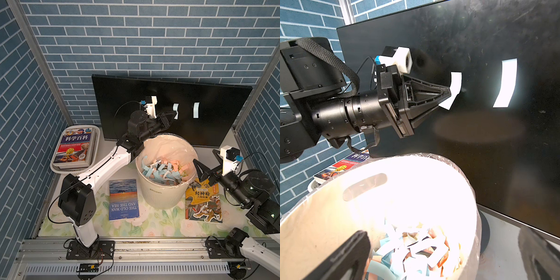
Centering the tool tip on the bin at column 364, row 208 calls for a sideways translation of 16 cm to the left.
